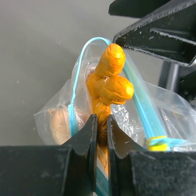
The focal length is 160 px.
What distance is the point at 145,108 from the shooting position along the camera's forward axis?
129mm

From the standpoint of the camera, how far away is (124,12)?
0.202 m

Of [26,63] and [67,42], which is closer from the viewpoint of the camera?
[26,63]

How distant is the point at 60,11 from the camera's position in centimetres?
33.6

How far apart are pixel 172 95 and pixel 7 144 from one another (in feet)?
1.168

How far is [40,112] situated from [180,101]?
322 millimetres

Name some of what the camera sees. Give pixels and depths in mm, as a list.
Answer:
- fake food [109, 79]: 132 mm

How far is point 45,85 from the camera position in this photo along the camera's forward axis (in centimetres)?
27.4

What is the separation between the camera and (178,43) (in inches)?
6.01

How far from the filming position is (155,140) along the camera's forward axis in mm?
116

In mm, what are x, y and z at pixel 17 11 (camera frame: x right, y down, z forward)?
(-150, -160, 295)

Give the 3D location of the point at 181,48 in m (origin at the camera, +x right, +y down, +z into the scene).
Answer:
(0.084, -0.049, 0.157)

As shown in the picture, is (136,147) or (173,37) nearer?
(136,147)

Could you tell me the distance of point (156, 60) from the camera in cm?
41.1

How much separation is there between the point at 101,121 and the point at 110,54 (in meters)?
0.055

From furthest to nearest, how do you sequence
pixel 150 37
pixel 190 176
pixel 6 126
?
pixel 6 126 > pixel 150 37 > pixel 190 176

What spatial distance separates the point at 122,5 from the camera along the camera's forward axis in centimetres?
19.6

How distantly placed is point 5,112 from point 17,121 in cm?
2.2
